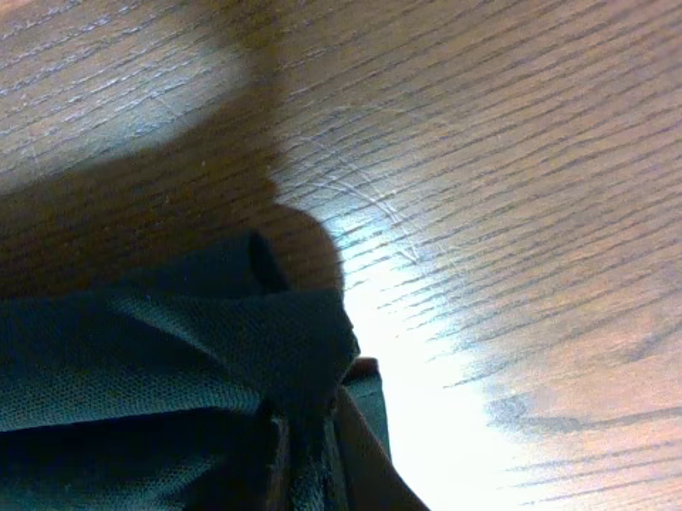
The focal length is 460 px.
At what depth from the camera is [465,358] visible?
17.5 centimetres

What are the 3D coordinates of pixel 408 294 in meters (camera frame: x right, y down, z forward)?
(0.022, 0.013, 0.157)

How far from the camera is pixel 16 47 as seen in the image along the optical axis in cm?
10.4

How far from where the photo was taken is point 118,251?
0.444 ft

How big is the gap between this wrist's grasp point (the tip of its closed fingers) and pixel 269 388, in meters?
0.013

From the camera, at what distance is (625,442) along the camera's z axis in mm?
212

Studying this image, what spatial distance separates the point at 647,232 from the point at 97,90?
0.169m

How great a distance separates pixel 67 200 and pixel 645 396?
0.228 m

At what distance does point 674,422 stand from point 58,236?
252 mm

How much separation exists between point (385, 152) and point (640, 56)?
0.230 ft

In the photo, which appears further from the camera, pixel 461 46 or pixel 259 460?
pixel 461 46

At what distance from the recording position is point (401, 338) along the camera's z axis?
0.545 feet

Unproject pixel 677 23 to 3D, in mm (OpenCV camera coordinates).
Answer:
(85, -59, 122)

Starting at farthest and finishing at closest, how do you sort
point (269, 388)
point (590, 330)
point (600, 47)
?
point (590, 330) → point (600, 47) → point (269, 388)

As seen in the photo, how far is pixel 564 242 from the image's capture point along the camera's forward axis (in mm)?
153

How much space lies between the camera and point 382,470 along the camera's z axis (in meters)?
0.063

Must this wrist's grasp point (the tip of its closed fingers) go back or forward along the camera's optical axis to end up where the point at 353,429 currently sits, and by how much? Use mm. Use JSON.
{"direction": "back", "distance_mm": 21}

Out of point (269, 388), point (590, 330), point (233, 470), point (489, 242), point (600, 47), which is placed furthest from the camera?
point (590, 330)

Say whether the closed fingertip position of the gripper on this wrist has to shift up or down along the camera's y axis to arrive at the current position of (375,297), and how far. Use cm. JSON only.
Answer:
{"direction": "up", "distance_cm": 2.0}

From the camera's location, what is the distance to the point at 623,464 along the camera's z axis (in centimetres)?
22.1

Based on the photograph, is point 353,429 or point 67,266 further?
point 67,266

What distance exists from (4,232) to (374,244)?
11.0 cm

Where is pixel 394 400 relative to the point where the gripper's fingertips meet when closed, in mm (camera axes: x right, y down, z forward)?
(28, 23, 88)

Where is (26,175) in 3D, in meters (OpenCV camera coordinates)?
(-0.087, -0.022, 0.120)

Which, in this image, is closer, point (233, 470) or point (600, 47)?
point (233, 470)

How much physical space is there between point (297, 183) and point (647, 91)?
0.099 m

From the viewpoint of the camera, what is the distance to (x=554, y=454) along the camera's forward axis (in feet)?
0.696
